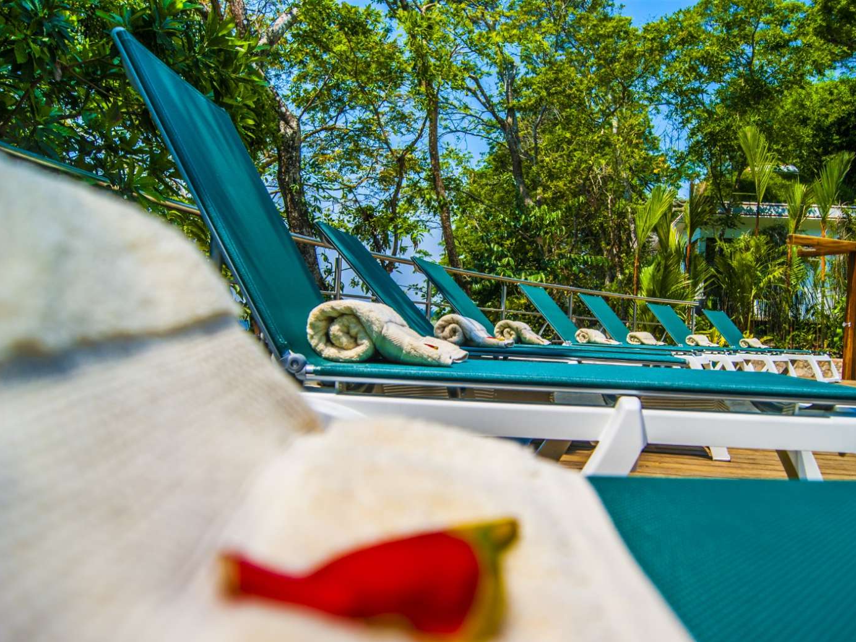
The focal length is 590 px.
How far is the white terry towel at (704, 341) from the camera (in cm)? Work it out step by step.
Edges: (685, 341), (717, 343)
Actual span ≈ 36.6 cm
Span in pixels = √((717 - 685)² + (343 - 341)²) = 32 px
Distance from the camera = focal length · actual span / span in pixels = 590 · 36.6 / 32 = 674.8 cm
